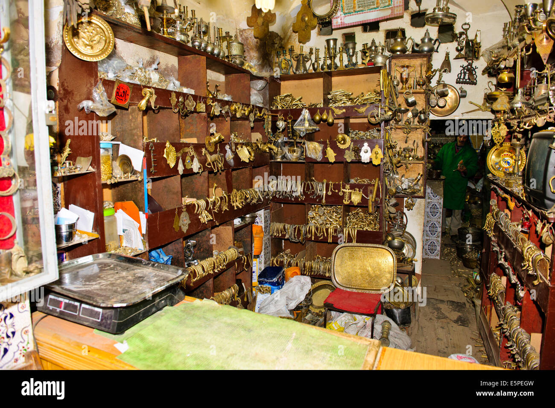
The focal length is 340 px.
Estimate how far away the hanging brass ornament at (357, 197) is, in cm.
509.0
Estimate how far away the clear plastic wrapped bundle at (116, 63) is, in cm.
298.2
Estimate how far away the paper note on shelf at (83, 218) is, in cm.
267.6
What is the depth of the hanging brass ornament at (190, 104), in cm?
362.9
